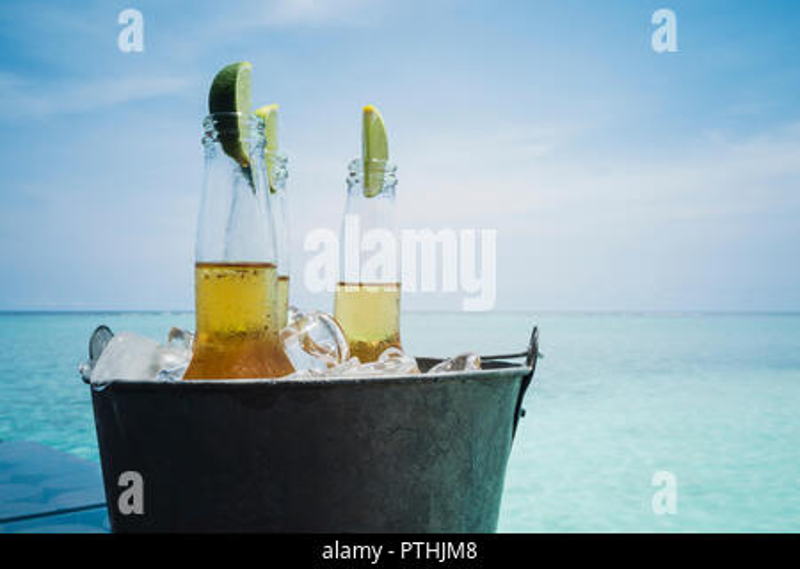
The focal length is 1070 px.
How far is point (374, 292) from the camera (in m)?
0.67
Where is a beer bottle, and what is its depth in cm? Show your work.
Pixel: (235, 258)
Endpoints: (232, 112), (239, 376)
Apparent size = sqrt((239 - 232)^2 + (376 - 112)^2) = 264 px
Real size: about 13.8 cm
Distance = focal length * real size / apparent size = 1070 * 13.8 / 264 = 55.9 cm
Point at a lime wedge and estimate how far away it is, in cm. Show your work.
Pixel: (233, 102)
Endpoints: (232, 64), (233, 159)
Apparent size = sqrt((233 - 232)^2 + (159 - 64)^2) = 95 px
Real size: about 4.9 cm
Distance = focal length * real size / apparent size = 1070 * 4.9 / 95 = 55.2 cm
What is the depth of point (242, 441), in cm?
50.6
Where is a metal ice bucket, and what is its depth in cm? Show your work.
Pixel: (313, 450)
Endpoints: (104, 461), (512, 440)
Apparent size = sqrt((512 - 104)^2 + (461 - 440)^2) = 409 px
Real size: about 19.8 cm
Distance = focal length * real size / apparent size = 1070 * 19.8 / 409 = 51.8 cm
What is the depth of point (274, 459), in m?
0.51
